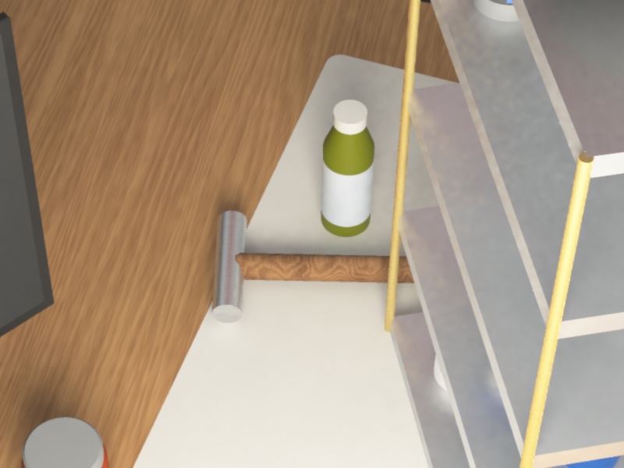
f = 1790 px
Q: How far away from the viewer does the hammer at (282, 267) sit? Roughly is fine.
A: about 1.6 meters
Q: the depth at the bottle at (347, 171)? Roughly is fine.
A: about 1.6 meters
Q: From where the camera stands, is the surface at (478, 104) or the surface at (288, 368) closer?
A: the surface at (478, 104)
